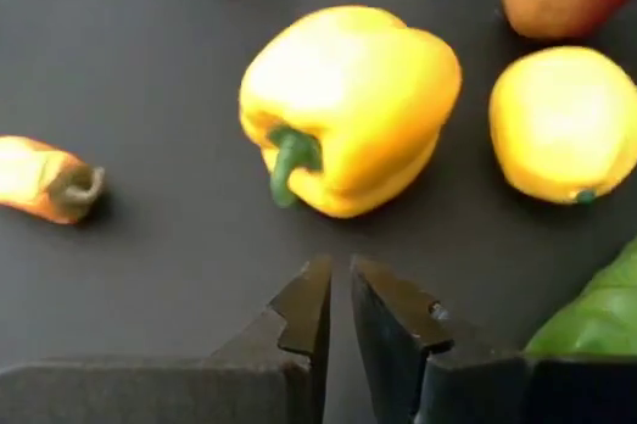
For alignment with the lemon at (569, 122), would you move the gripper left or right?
right
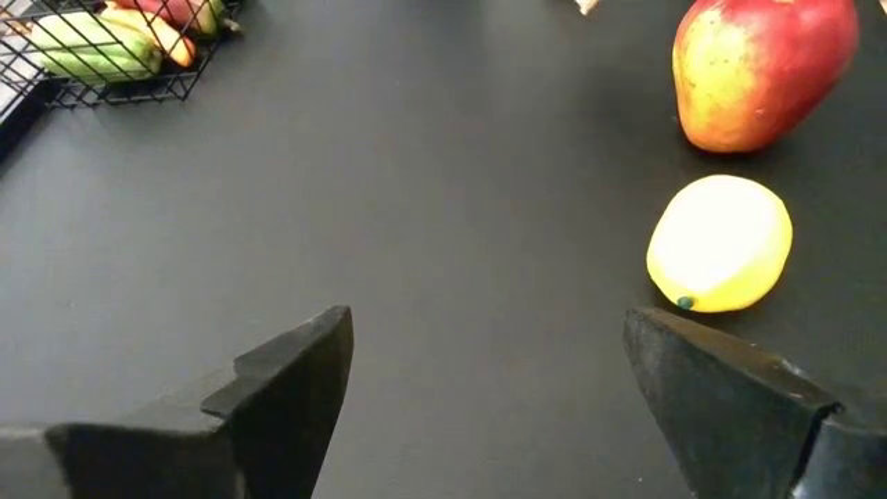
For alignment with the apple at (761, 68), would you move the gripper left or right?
right
